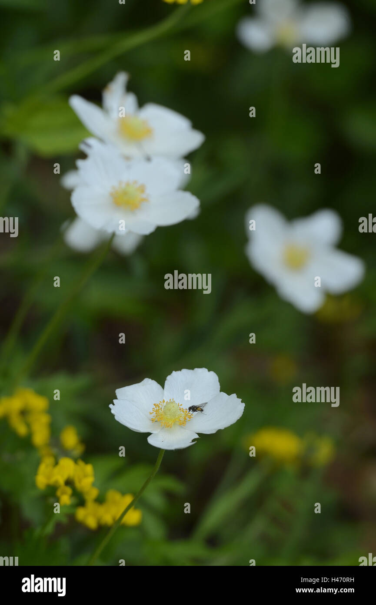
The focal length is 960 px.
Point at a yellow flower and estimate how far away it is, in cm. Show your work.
Location: (277, 445)
Endpoints: (248, 437), (302, 451)
Apparent span = sqrt((302 - 248)^2 + (451 - 437)^2) = 56 px
Real span ≈ 2.9 cm
Depth = focal length * real span / apparent span = 960 * 2.9 / 56 = 49.7 cm
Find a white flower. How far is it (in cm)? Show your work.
Location: (137, 123)
Endpoints: (69, 99), (199, 146)
Apparent span = sqrt((199 - 69)^2 + (146 - 99)^2) = 138 px
Real span ≈ 5.8 cm
Depth = focal length * real span / apparent span = 960 * 5.8 / 138 = 40.3 cm
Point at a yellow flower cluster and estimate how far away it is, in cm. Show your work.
Location: (87, 491)
Endpoints: (40, 463), (138, 524)
Apparent span = sqrt((138 - 40)^2 + (524 - 463)^2) = 115 px
Real span ≈ 4.1 cm
Depth = focal length * real span / apparent span = 960 * 4.1 / 115 = 34.2 cm
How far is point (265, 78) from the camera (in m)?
0.70
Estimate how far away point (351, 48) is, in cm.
73.5
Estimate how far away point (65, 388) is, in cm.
42.1
